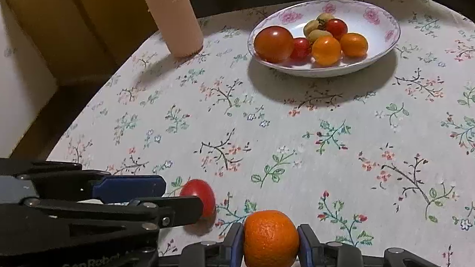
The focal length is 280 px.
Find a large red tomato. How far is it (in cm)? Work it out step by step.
Position in the image: (200, 188)
Endpoints: (186, 182), (214, 210)
Size in the image = √((214 - 186)² + (210 - 182)²) = 40 px
True size ≈ 3.0 cm
Distance = focal length × true size / size in the image = 280 × 3.0 / 40 = 21.0 cm
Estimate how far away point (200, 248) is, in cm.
9.3
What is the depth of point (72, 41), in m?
0.654
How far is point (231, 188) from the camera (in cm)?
23.4
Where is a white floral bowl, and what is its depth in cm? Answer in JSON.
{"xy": [365, 19], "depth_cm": 31.7}
